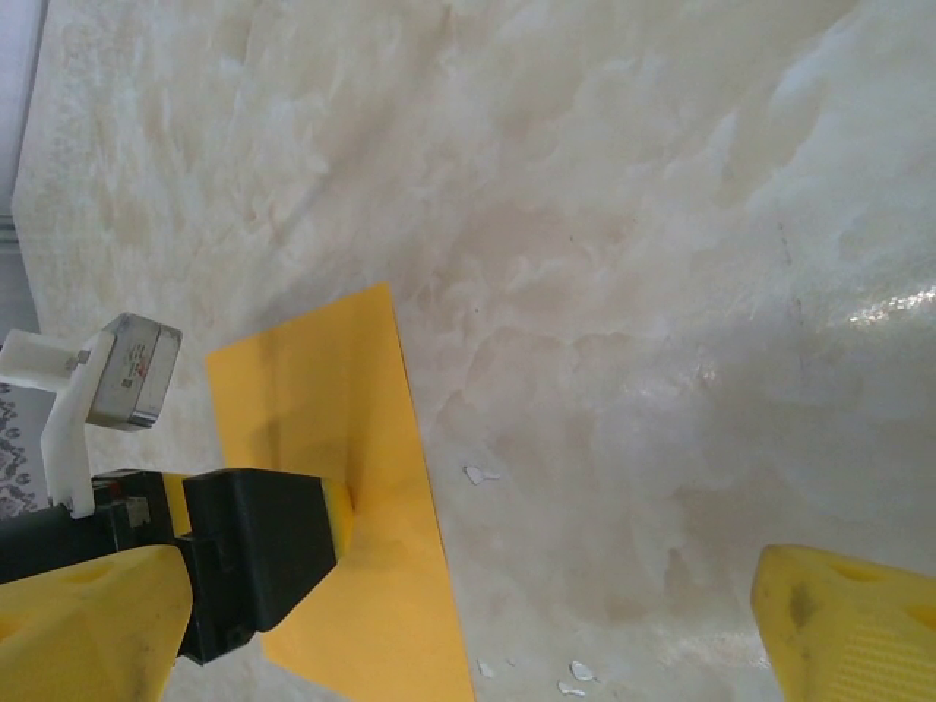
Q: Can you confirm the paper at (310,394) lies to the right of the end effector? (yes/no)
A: no
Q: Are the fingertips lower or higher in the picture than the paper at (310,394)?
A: lower
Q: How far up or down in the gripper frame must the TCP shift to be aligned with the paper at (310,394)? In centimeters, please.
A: down: 6.5 cm
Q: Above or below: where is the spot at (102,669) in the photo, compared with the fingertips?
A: below
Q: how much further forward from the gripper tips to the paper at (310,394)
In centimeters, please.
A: 17.6 cm
